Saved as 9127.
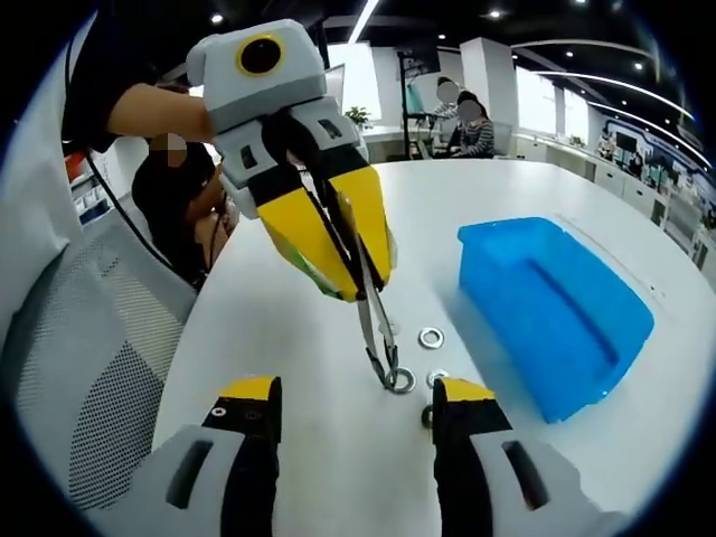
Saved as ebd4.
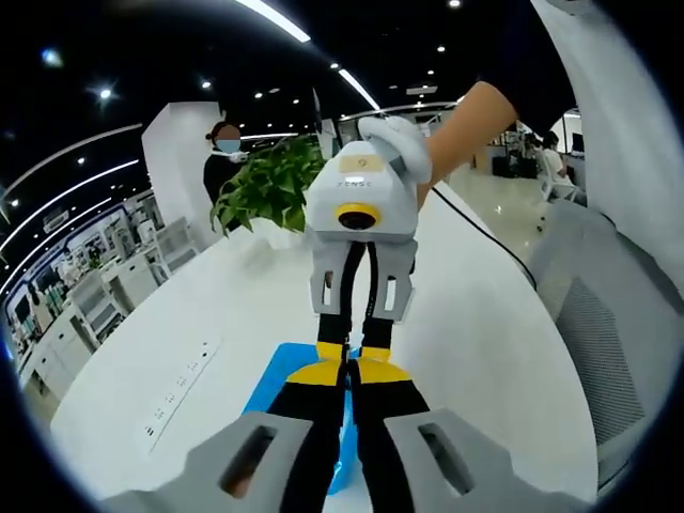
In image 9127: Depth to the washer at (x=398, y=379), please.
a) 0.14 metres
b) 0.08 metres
a
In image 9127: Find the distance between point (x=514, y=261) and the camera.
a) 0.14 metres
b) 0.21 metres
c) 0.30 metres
b
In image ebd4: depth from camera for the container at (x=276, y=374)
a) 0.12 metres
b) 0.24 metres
b
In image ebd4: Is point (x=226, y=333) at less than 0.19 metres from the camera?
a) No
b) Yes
a
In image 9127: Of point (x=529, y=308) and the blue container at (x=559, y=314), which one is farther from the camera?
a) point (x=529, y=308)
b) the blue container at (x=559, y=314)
b
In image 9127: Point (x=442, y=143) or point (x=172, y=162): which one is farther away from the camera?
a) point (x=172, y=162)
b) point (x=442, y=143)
b
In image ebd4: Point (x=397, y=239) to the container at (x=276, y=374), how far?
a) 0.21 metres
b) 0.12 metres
a
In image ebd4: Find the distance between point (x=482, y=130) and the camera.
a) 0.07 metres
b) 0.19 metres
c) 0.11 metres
b
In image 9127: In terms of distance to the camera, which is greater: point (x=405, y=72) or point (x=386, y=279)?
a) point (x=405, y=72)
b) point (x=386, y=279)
a
